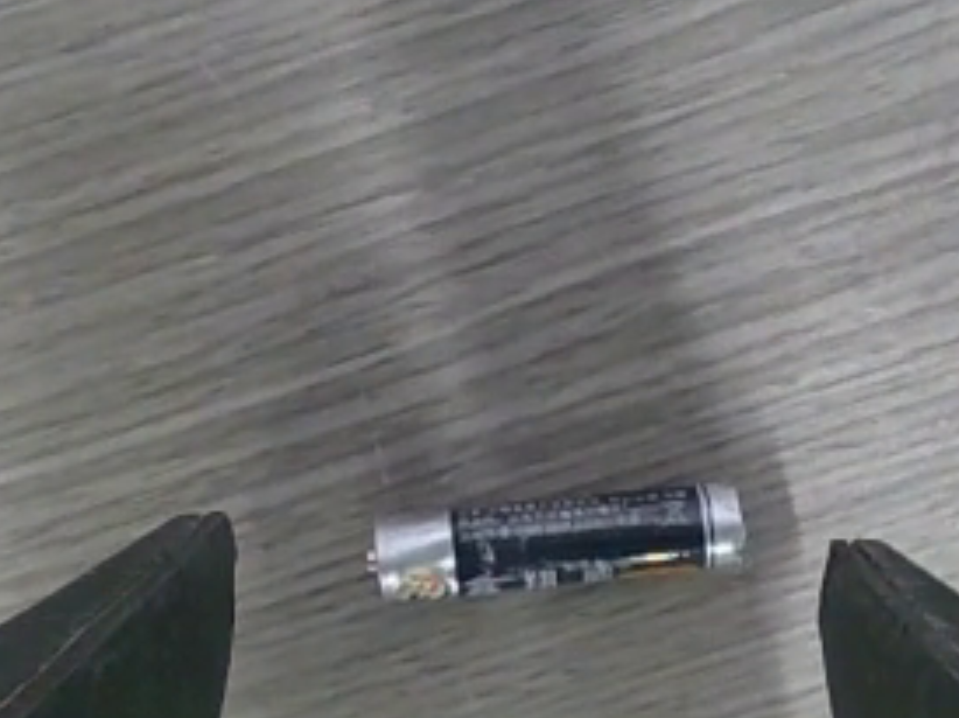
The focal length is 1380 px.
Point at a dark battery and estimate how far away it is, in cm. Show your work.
Position in the image: (656, 530)
Edge pixels: (371, 561), (744, 522)
Size in pixels = sqrt((744 - 371)^2 + (561 - 522)^2) = 375 px
Actual size ≈ 4.3 cm
Distance = focal length * actual size / size in pixels = 1380 * 4.3 / 375 = 15.8 cm
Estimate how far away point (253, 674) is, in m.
0.165
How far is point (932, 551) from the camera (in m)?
0.167
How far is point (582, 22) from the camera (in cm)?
15.6
